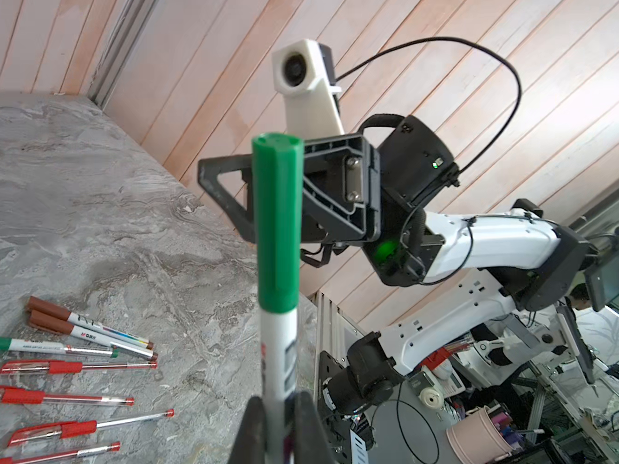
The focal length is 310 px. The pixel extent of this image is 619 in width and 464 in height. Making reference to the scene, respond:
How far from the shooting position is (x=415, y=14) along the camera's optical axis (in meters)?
0.663

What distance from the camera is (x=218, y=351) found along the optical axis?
0.464 meters

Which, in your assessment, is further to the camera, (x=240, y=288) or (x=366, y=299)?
(x=366, y=299)

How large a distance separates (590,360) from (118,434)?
871 millimetres

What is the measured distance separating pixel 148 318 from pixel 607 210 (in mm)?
910

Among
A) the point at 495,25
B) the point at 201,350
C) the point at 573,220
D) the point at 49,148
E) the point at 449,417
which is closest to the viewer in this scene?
the point at 201,350

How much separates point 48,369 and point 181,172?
1.916 ft

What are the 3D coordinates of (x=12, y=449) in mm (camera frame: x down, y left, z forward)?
(166, 243, 230)

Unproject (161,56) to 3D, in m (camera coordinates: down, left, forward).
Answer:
(-0.381, 0.346, 0.696)

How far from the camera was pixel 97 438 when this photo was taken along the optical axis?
0.281m

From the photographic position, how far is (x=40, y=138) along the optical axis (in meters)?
0.473

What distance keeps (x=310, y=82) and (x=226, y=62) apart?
56.9cm

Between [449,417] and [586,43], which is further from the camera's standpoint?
[449,417]

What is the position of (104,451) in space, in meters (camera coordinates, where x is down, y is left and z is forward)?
(0.194, 0.194, 0.276)

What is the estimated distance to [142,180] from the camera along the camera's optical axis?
1.979ft

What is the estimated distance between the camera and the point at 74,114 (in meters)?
0.581

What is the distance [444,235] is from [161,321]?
1.235 ft

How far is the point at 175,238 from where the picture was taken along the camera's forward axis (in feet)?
1.840

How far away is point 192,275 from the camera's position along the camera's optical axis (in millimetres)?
530

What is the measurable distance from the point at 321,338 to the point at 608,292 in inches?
24.85

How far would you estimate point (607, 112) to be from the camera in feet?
2.340

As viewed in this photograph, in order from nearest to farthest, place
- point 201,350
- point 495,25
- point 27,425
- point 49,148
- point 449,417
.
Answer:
point 27,425 → point 201,350 → point 49,148 → point 495,25 → point 449,417
